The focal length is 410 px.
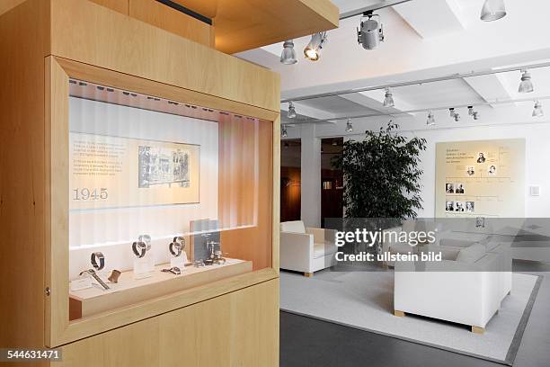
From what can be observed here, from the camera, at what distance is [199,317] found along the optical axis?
5.19ft

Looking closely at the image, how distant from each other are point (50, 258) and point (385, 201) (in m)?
7.44

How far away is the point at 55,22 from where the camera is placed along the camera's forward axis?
1.14 meters

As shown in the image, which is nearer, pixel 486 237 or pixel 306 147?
pixel 486 237

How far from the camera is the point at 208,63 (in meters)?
1.59

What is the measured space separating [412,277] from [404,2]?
9.05 ft

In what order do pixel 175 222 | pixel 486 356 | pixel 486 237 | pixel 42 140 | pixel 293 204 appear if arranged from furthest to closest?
pixel 293 204
pixel 486 237
pixel 486 356
pixel 175 222
pixel 42 140

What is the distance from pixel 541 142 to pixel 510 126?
59 cm

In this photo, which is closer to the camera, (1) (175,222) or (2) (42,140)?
(2) (42,140)

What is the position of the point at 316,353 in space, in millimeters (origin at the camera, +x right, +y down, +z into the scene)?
(355, 1446, 3521)

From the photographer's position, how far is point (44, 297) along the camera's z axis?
3.85 ft

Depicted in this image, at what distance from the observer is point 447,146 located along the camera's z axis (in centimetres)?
828

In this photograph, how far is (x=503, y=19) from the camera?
12.1 feet

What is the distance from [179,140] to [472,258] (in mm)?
3689

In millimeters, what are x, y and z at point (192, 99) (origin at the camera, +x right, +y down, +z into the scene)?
(-309, -316, 1561)

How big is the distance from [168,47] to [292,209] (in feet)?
37.6

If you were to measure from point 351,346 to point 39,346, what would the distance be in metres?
3.03

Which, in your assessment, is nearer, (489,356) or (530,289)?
(489,356)

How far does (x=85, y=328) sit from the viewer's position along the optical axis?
1238mm

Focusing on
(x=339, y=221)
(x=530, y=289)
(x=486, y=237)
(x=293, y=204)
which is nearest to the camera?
(x=530, y=289)

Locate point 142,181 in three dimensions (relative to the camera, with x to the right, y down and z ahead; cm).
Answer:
(-49, -1, 152)

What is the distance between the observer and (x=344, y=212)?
9.52m

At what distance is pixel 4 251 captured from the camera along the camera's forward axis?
133 centimetres
